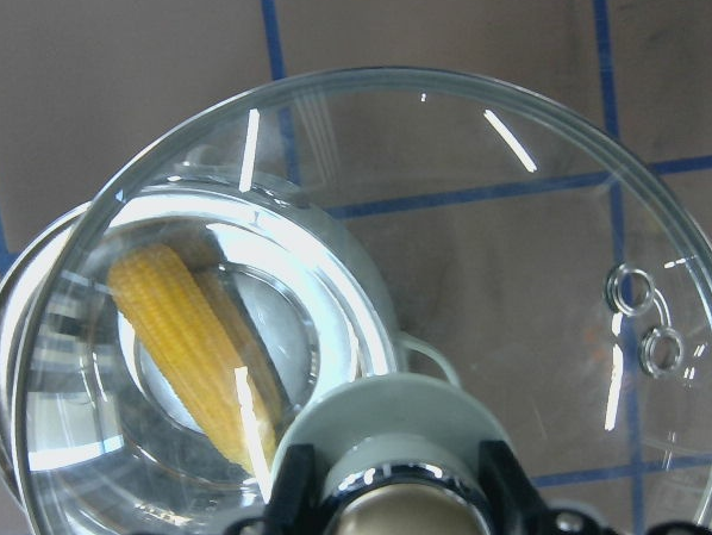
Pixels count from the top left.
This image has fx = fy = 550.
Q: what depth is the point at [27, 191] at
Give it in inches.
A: 16.9 inches
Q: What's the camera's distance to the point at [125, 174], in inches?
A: 6.9 inches
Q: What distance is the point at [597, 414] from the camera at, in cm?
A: 43.6 centimeters
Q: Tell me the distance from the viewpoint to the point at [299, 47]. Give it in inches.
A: 16.1 inches
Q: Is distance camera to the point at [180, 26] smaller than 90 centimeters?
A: yes
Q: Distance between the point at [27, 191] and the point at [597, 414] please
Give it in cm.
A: 48.1 centimeters
